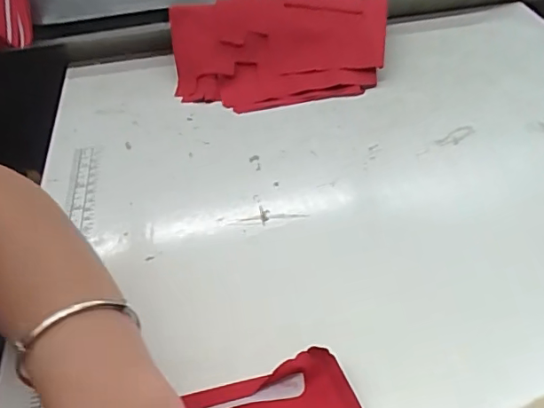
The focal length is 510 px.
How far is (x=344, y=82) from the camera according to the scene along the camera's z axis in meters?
0.491

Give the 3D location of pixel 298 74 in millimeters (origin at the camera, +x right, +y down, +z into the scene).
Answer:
(27, -127, 502)

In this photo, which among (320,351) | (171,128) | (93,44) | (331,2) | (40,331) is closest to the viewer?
(40,331)

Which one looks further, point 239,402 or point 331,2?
point 331,2

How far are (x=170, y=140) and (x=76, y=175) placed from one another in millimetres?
85

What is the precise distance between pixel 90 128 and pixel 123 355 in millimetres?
297

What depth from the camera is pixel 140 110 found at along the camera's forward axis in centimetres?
50.2

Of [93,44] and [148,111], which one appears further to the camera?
[93,44]

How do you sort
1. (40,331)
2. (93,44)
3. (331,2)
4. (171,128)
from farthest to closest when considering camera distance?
(93,44) → (331,2) → (171,128) → (40,331)

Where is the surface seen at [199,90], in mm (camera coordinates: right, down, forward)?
(-69, -110, 502)

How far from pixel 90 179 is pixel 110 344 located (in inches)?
8.60

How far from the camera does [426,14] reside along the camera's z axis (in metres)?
0.601

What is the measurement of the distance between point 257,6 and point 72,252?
1.101ft

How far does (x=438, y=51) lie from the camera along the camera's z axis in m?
0.516

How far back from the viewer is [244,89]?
0.509 metres

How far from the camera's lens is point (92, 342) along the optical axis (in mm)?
250

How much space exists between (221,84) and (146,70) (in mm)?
94

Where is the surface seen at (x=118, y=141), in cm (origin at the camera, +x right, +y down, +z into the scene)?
(-13.6, -5.6, 47.2)

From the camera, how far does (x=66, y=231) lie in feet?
0.993

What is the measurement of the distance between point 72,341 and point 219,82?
323 millimetres

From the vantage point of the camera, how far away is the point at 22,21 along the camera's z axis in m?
0.763

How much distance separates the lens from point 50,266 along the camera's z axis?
0.282 metres

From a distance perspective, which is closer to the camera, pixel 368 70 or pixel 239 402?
pixel 239 402
